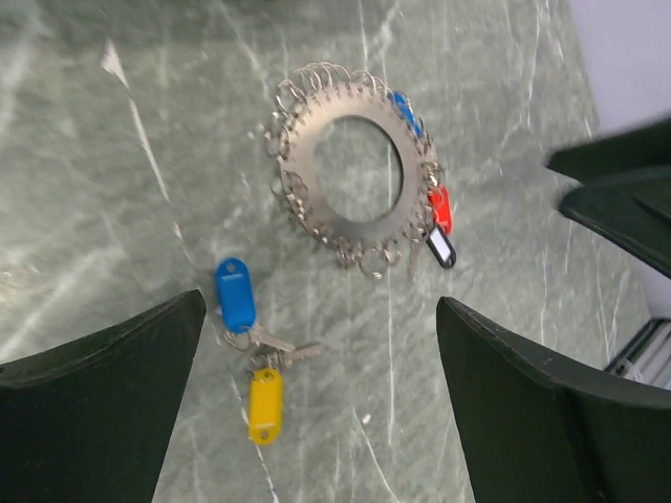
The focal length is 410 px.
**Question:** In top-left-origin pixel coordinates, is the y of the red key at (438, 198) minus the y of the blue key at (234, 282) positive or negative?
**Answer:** negative

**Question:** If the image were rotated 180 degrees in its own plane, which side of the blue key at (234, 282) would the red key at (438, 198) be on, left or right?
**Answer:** left

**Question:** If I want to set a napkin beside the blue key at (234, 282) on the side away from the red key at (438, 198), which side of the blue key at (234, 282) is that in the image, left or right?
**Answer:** left

